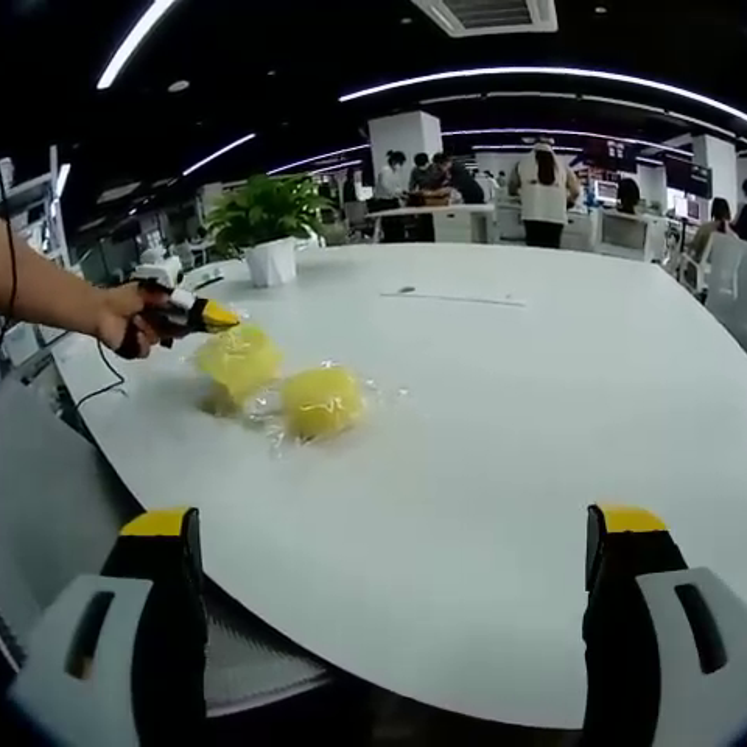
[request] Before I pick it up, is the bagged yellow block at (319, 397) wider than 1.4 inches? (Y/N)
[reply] Y
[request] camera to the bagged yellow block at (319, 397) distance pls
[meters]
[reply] 0.302
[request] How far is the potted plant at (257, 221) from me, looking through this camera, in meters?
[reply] 0.732
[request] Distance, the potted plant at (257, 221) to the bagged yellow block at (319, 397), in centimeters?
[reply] 65.4
